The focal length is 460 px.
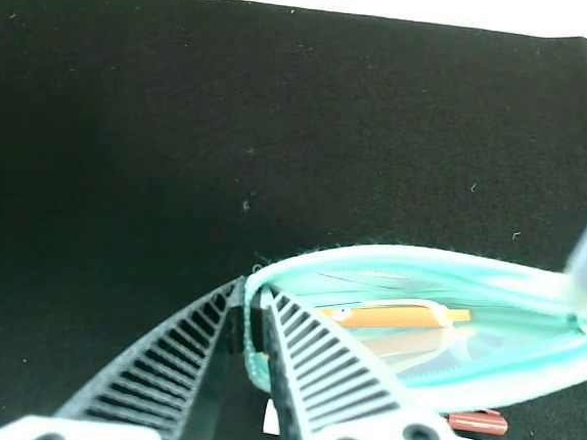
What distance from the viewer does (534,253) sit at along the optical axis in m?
0.318

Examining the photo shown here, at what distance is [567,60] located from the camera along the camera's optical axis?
344 millimetres

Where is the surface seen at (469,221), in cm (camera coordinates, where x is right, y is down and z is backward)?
(11.8, 0.1, -31.5)

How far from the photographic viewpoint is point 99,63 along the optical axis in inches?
11.90

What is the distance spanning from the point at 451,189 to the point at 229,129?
154 mm

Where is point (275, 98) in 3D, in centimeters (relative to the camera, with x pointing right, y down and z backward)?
(-1.2, -8.1, -31.2)

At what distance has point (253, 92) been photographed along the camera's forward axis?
311 mm

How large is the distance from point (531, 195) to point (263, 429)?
233 mm

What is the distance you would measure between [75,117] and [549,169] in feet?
1.049

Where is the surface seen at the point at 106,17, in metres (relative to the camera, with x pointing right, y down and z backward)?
(-0.124, -0.135, -0.308)

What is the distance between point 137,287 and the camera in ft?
0.934

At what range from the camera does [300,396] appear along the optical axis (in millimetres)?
87

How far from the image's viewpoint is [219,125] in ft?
0.998

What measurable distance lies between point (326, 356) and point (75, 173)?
0.248 metres

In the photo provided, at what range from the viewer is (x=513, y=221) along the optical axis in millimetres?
319

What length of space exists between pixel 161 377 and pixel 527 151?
0.312m

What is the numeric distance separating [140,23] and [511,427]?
1.164ft

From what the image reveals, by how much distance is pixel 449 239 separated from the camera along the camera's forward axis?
12.29 inches
